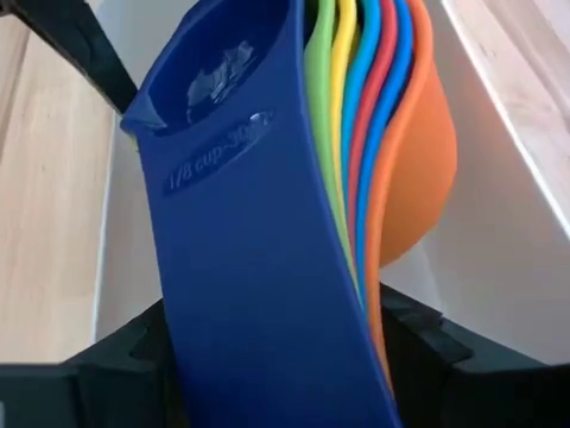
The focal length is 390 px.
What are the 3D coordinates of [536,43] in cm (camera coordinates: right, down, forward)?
(14.8, -10.1, 24.3)

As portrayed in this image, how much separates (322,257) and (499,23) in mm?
259

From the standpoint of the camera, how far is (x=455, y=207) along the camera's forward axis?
19.4cm

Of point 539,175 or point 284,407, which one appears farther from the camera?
point 539,175

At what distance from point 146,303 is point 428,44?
152mm

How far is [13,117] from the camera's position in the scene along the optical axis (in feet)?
0.766

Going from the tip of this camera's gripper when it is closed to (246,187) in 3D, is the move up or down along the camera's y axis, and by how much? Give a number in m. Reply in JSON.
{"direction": "up", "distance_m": 0.024}

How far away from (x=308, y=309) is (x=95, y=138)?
20.7cm

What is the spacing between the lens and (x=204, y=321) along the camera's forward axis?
68 millimetres

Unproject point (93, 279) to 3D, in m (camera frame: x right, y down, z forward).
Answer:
(-0.095, 0.033, 0.180)

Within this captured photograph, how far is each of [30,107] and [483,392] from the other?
28.3 cm

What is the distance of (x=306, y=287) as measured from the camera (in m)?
0.064

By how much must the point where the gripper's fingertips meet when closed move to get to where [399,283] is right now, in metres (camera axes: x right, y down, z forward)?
(0.051, 0.011, 0.066)

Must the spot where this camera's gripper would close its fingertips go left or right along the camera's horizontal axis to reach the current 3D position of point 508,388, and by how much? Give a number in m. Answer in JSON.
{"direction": "right", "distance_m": 0.029}

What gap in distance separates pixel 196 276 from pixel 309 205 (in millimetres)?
25

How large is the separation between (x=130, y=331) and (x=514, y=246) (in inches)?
6.93

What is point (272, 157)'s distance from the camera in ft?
0.226

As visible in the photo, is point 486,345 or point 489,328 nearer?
point 486,345

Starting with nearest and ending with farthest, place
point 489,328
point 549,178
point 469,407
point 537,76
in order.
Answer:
point 469,407, point 489,328, point 549,178, point 537,76

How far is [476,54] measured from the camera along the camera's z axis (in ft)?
0.793

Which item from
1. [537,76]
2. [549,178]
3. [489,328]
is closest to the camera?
[489,328]

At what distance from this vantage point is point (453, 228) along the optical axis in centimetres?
18.8

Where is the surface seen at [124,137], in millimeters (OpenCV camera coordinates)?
(-97, -46, 222)

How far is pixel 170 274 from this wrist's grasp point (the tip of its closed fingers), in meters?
0.043

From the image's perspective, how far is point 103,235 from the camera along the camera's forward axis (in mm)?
192

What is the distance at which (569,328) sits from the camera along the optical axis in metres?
0.166

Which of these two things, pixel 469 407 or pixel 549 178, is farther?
pixel 549 178
